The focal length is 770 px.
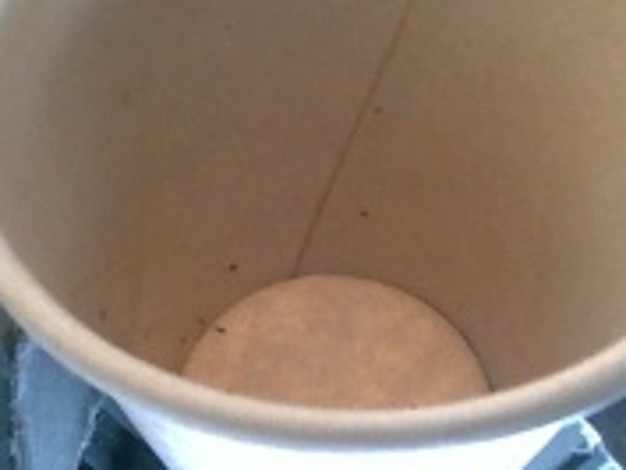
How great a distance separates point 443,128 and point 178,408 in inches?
3.00

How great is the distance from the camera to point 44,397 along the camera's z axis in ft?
0.249

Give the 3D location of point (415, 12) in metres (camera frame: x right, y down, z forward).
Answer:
(0.013, -0.029, 0.099)

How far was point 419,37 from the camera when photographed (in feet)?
0.338

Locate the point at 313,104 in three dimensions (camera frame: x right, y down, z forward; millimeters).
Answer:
(0, -20, 118)

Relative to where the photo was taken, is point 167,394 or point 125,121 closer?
point 167,394

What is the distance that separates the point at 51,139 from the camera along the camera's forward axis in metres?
0.080

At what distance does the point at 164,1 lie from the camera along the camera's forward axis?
0.290 feet

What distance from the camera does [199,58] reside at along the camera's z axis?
9.9cm

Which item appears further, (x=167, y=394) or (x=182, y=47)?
(x=182, y=47)

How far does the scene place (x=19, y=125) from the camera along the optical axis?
7.3 cm

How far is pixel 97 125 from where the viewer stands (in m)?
0.088

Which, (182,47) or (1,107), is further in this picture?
(182,47)

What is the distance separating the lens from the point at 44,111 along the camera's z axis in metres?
0.078

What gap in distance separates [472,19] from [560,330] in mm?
41

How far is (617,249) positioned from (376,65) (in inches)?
1.68

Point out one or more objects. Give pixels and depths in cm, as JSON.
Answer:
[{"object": "paper cup", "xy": [362, 174], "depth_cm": 13.6}]

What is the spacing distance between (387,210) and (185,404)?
95 millimetres
